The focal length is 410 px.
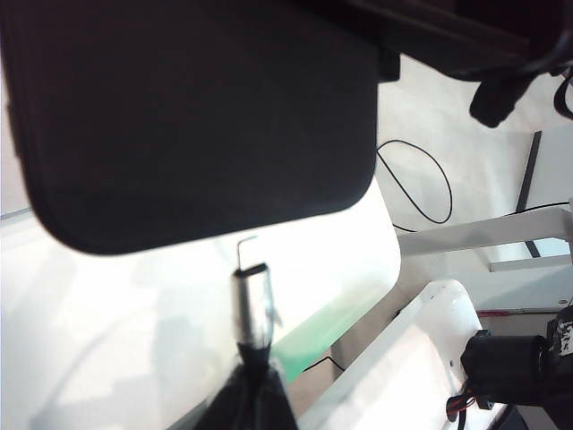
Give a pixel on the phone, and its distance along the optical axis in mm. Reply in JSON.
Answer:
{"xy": [192, 116], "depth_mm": 80}

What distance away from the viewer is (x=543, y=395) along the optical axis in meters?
0.33

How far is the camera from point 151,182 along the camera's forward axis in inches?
3.03

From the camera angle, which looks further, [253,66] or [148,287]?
[148,287]

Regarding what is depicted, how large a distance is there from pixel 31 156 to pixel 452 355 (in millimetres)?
384

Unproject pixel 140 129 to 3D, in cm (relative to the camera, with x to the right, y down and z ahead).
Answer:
(-2.8, -1.6, 7.4)

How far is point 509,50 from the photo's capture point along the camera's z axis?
0.10 metres

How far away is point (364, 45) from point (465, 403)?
1.162ft

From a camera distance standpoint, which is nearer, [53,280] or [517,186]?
[53,280]

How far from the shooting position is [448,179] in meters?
2.04

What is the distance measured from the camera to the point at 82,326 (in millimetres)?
237

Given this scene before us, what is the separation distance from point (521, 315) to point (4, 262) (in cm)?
132.3

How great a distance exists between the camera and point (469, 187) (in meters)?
2.20

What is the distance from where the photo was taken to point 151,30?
7.3 cm

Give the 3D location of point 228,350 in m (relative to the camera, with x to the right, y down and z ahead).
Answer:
(-0.048, 0.099, 0.300)

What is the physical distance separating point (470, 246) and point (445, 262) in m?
0.90

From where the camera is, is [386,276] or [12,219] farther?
[386,276]

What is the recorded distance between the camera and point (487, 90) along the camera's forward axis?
0.14 metres
